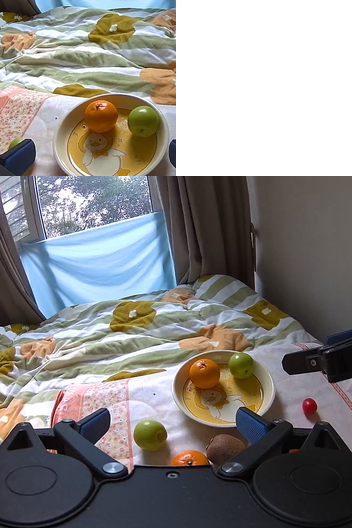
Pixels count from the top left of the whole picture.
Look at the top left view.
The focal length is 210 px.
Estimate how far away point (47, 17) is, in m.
1.427
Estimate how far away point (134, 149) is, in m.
0.353
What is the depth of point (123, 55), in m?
0.906
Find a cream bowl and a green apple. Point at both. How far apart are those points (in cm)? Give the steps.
Cream bowl: pixel (163, 141), depth ≈ 32.5 cm
Green apple: pixel (143, 121), depth ≈ 34.3 cm
Offset in the image plane ≈ 4.4 cm
Depth offset = 34.3 − 32.5 = 1.8 cm
Distance = √(offset in the image plane² + depth offset²) = √(4.4² + 1.8²) = 4.8 cm
